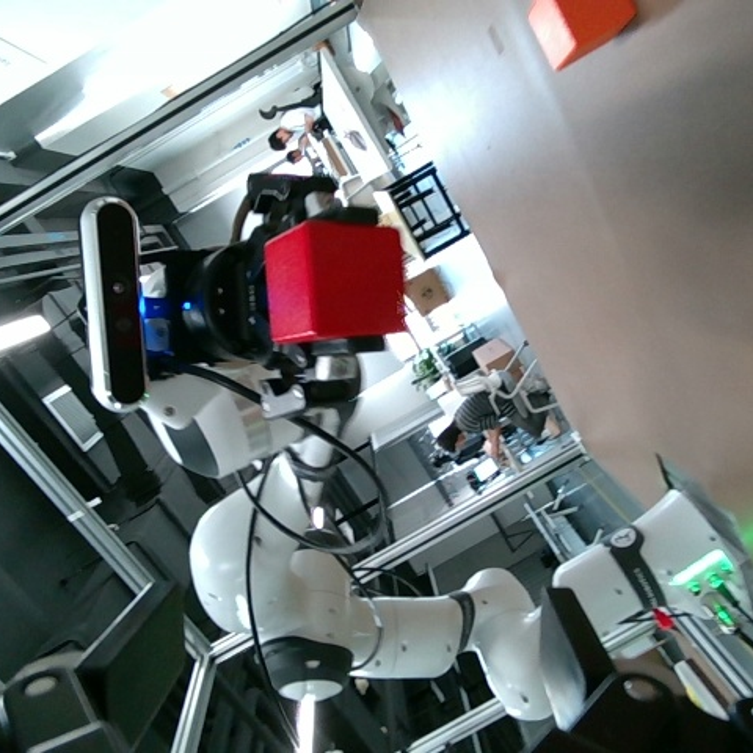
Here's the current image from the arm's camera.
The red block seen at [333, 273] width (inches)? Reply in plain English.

A grasp on the red block seen at [333, 273] requires a jaw opening of about 2.7 inches.

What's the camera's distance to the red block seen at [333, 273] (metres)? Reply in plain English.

Relative to the camera, the red block seen at [333, 273] sits at a depth of 0.269 metres.

